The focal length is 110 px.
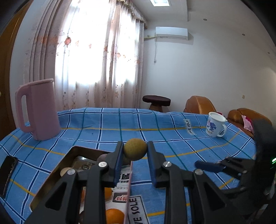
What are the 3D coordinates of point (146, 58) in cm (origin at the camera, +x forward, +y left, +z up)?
(235.8, -27.9, 150.9)

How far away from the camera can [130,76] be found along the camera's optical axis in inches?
81.23

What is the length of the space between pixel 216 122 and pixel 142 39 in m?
2.510

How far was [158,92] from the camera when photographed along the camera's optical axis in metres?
2.507

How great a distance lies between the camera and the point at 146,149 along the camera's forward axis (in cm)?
11.0

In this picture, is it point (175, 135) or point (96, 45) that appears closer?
point (175, 135)

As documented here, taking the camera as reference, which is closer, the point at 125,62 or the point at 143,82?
the point at 125,62

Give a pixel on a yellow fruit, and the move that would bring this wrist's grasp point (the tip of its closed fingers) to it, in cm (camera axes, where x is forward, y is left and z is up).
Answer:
[135, 149], offset (-2.6, -0.1, 0.3)

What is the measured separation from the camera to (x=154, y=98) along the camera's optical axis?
219.8 centimetres

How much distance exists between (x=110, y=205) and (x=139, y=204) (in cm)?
5.4

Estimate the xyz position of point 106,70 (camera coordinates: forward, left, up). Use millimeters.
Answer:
(1364, 405, 675)

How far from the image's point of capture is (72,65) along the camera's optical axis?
85.3 cm

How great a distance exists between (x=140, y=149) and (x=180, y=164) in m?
0.208

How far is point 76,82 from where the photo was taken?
1.023 meters

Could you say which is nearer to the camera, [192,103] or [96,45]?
[96,45]

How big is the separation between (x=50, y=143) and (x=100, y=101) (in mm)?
1188

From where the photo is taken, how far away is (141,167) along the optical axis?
0.240m

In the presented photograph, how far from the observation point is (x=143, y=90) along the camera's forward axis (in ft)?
8.587
